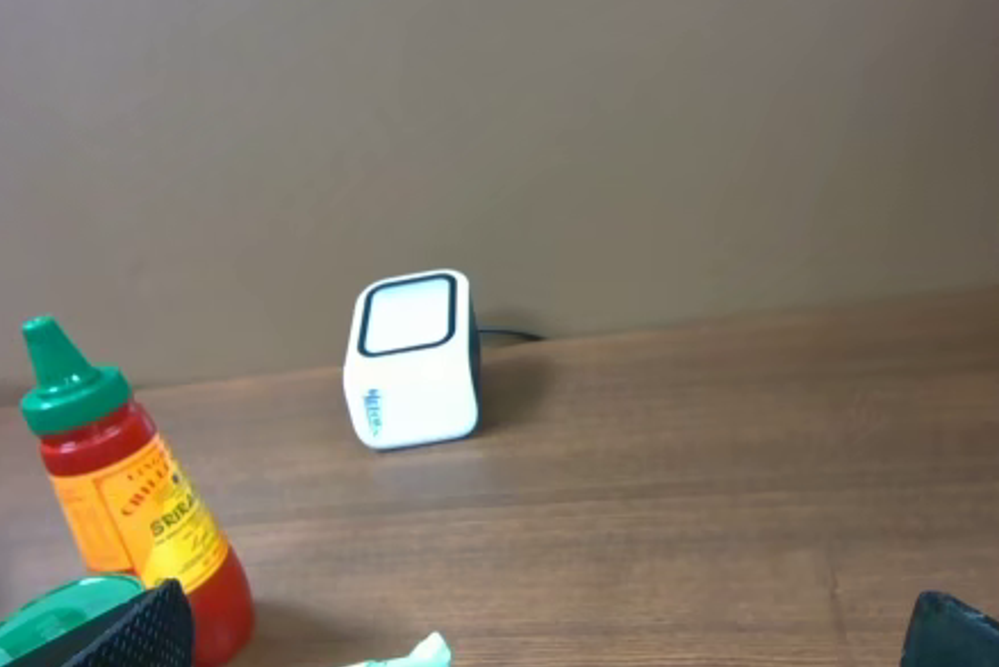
To bring the tool in line with the green cap at x=83, y=390, nudge it left.
The separation between the fingertips and the green lid at x=92, y=595 measures 10.8 inches.
Along where the gripper points, the separation between its tips and the green cap at x=83, y=390 is 7.7 inches.
